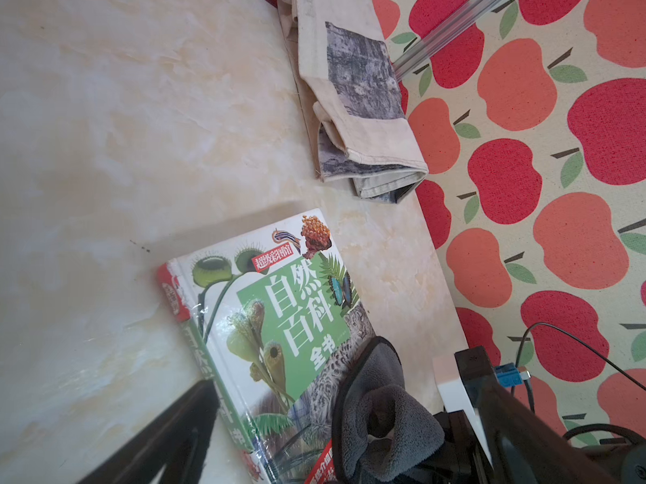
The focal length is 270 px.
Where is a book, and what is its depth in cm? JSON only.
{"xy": [262, 295], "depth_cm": 23.4}
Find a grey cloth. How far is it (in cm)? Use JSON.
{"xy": [389, 434], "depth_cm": 24.2}
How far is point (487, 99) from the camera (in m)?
0.635
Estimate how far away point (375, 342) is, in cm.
31.8
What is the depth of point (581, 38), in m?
0.531
